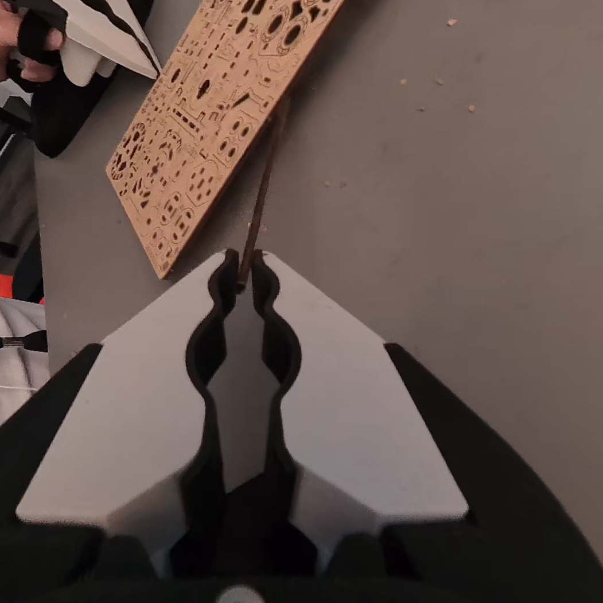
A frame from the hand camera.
Query: Depth to the spot at <575, 343>, please.
A) 9.1 inches
B) 3.1 inches
C) 5.3 inches
D) 1.8 inches
Result: C
Query: Let me check the distance from the spot at <76, 265> to the spot at <324, 253>.
A) 5.1 inches
B) 8.8 inches
Result: B
Query: What distance is the spot at <76, 265> from the camera at?
A) 12.9 inches
B) 27.5 inches
Result: A
Query: the camera and the spot at <146, 521> less than 1.3 inches apart?
A) No
B) Yes
Result: A
Query: Give me the difference in range between the spot at <324, 253> and the spot at <465, 347>, the first being farther.
A) 1.7 inches
B) 3.1 inches
Result: A
Query: how far away is the spot at <283, 276> from the camera in this shot
A) 46.6 inches
B) 10.0 inches
C) 4.6 inches
D) 21.6 inches
Result: C
